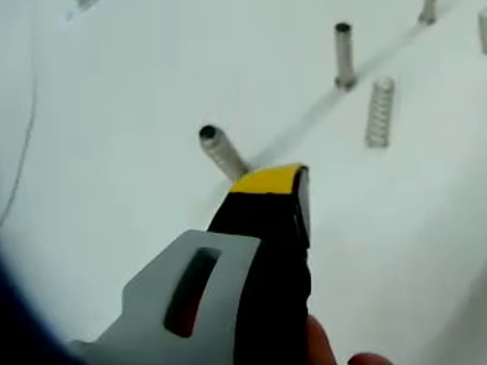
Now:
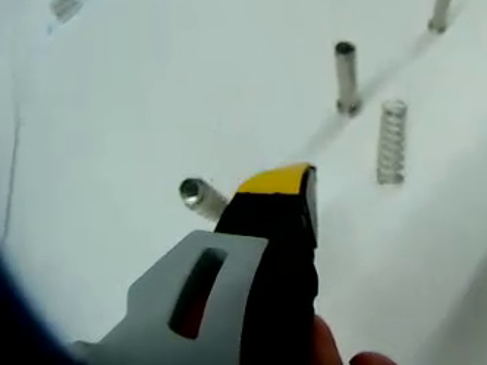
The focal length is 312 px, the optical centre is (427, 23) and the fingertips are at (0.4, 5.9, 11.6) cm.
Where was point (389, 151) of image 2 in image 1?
[378, 121]
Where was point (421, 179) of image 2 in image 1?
[405, 146]
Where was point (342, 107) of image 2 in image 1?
[339, 83]
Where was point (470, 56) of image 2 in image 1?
[455, 45]
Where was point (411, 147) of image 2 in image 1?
[398, 118]
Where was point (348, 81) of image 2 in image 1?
[345, 58]
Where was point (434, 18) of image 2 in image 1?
[424, 11]
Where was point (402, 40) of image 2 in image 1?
[396, 30]
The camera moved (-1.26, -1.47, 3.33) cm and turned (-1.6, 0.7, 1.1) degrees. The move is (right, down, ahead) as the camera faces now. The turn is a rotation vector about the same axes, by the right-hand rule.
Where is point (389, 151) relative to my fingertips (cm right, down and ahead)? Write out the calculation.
In image 1: (378, 121)
Lens distortion: too large to triangulate
Estimated depth ≈ 17.7 cm
Right of the camera ≈ -2.3 cm
Down from the camera ≈ 7.8 cm
Offset = (right, down, depth) − fingertips = (-2.3, 7.8, 17.7) − (0.4, 5.9, 11.6) = (-2.7, 1.9, 6.1) cm
Between the fingers? no
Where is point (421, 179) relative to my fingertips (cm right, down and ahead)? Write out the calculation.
In image 1: (405, 146)
Lens distortion: too large to triangulate
Estimated depth ≈ 16.8 cm
Right of the camera ≈ -0.3 cm
Down from the camera ≈ 9.3 cm
Offset = (right, down, depth) − fingertips = (-0.3, 9.3, 16.8) − (0.4, 5.9, 11.6) = (-0.7, 3.4, 5.2) cm
Between the fingers? no
